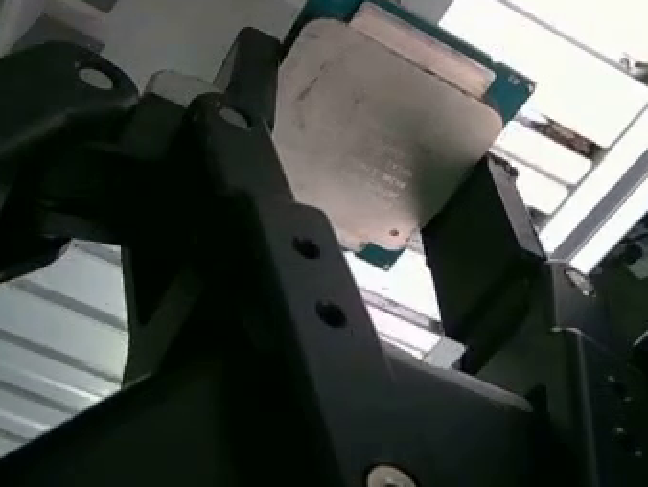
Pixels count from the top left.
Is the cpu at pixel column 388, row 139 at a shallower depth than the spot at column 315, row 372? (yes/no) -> no
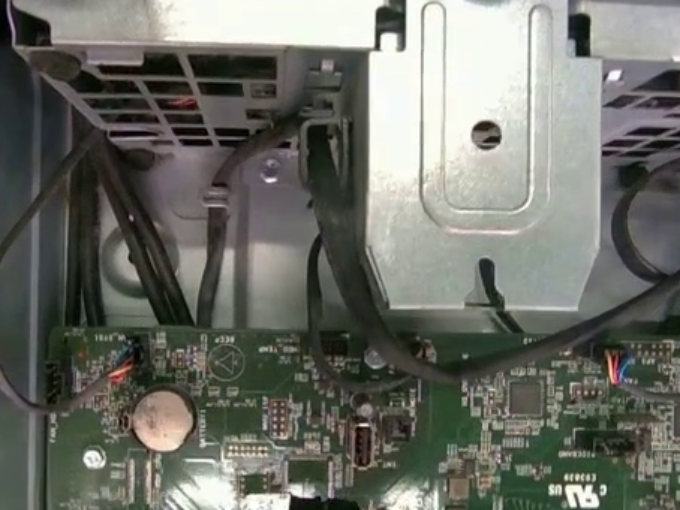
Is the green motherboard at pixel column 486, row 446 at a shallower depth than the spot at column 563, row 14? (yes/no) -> no
